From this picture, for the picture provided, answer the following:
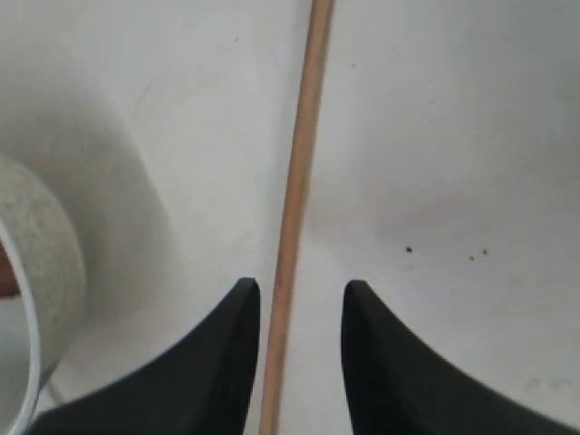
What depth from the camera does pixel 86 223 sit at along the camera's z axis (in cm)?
19.0

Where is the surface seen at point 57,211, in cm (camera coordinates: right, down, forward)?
(-8.6, 0.4, 16.7)

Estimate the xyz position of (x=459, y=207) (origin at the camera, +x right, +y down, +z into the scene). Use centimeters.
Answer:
(5.6, 0.3, 14.8)

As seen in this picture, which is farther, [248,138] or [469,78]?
[248,138]

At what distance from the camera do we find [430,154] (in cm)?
14.8

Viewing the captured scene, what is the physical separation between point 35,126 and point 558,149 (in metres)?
0.194

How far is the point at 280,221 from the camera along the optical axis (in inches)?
6.56

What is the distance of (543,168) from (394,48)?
59mm

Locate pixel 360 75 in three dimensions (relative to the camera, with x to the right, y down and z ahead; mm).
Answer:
(24, -41, 149)

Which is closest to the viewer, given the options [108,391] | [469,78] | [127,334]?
[108,391]

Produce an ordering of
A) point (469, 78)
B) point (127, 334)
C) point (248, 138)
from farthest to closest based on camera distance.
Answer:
point (127, 334)
point (248, 138)
point (469, 78)

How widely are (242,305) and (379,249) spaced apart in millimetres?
74

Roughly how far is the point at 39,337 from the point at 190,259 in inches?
2.42

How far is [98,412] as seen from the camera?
57mm

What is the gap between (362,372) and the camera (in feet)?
0.302

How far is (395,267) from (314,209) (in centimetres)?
3.5

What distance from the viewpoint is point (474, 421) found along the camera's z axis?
0.058 m

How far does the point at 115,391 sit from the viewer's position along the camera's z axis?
64 millimetres

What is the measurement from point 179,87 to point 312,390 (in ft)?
0.419

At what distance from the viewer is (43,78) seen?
0.595 ft

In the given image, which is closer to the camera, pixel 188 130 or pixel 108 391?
pixel 108 391

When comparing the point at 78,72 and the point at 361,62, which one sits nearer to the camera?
the point at 361,62

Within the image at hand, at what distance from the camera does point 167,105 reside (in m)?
0.169
